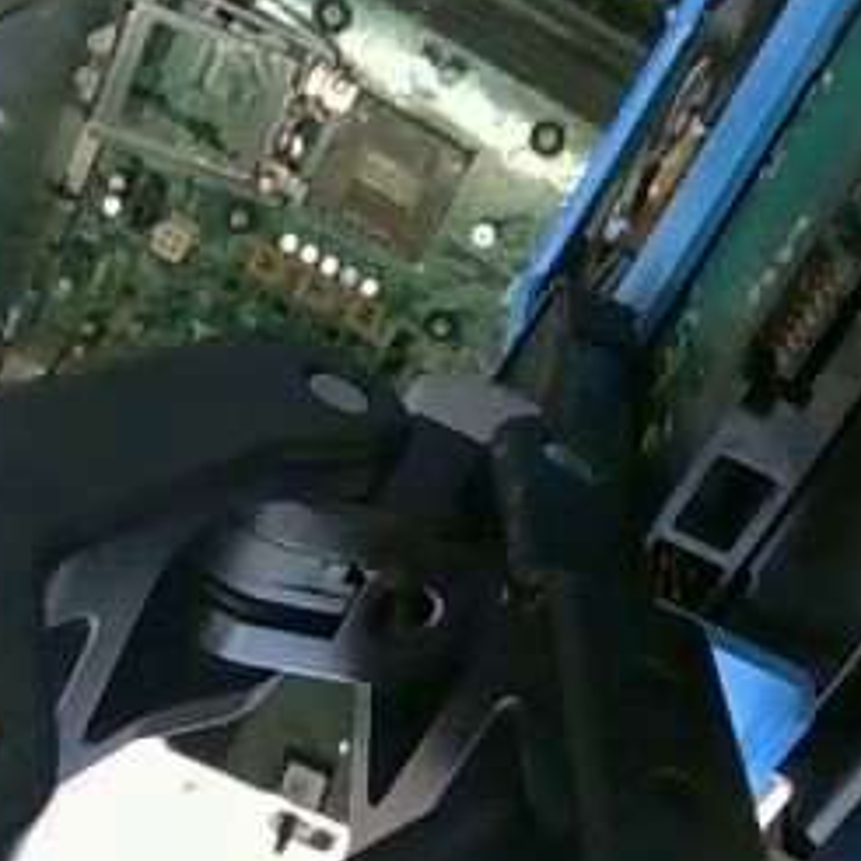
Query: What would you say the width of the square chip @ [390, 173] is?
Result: approx. 43 millimeters
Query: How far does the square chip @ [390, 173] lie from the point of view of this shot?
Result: approx. 446 millimeters
